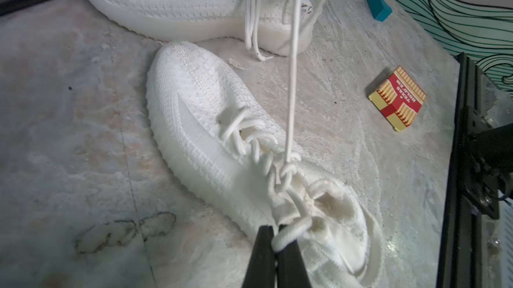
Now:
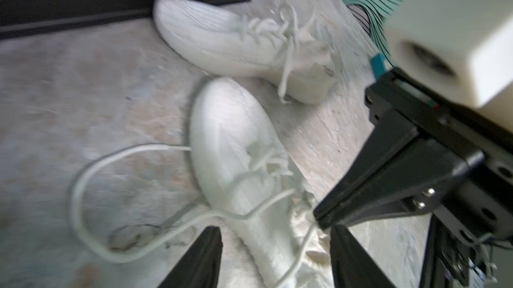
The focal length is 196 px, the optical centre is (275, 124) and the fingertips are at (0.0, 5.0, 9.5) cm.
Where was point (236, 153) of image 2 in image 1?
[202, 124]
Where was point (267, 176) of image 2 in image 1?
[242, 143]
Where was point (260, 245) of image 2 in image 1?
[245, 219]
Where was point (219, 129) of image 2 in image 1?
[178, 100]
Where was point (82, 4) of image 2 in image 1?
out of view
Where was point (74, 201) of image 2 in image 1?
[23, 211]
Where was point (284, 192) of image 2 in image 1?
[263, 157]
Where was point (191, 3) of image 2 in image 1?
out of view
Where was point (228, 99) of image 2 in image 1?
[184, 65]
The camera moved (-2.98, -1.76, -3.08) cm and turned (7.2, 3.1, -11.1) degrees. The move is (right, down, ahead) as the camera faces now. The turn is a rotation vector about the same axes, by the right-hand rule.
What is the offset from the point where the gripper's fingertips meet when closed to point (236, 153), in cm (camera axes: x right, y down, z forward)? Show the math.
Match in image 1: (202, 124)
Lens distortion: small
Corrected for the turn = (202, 124) rotated by (-7.2, -3.1, 11.1) degrees = (188, 133)
Shift in x = 188 − 236 = -48 px
Pixels from centre = 188 − 275 = -87 px
Depth = (focal length × move right − pixels from centre × move ahead) ÷ shift = (196 × (-2.98) − (-87) × (-3.08)) ÷ (-48) = (-584.08 − 267.96) ÷ (-48) = -852.04 ÷ (-48) = 17.8 cm
Right of the camera = (x − centre x) × depth ÷ focal length = (236 − 275) × 17.8 ÷ 196 = -3.5 cm
Down from the camera = (y − centre y) × depth ÷ focal length = (153 − 124) × 17.8 ÷ 196 = 2.6 cm
Offset = (right, down, depth) − fingertips = (-3.5, 2.6, 17.8) − (0.0, 5.0, 9.5) = (-3.5, -2.4, 8.3) cm
Between the fingers? no
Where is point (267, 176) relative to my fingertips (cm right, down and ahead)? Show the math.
Match in image 1: (242, 143)
Lens distortion: small
Corrected for the turn = (242, 143) rotated by (-7.2, -3.1, 11.1) degrees = (225, 160)
Shift in x = 225 − 267 = -42 px
Pixels from centre = 225 − 275 = -50 px
Depth = (focal length × move right − pixels from centre × move ahead) ÷ shift = (196 × (-2.98) − (-50) × (-3.08)) ÷ (-42) = (-584.08 − 154) ÷ (-42) = -738.08 ÷ (-42) = 17.6 cm
Right of the camera ≈ -0.7 cm
Down from the camera ≈ 4.4 cm
Offset = (right, down, depth) − fingertips = (-0.7, 4.4, 17.6) − (0.0, 5.0, 9.5) = (-0.7, -0.6, 8.1) cm
Between the fingers? no
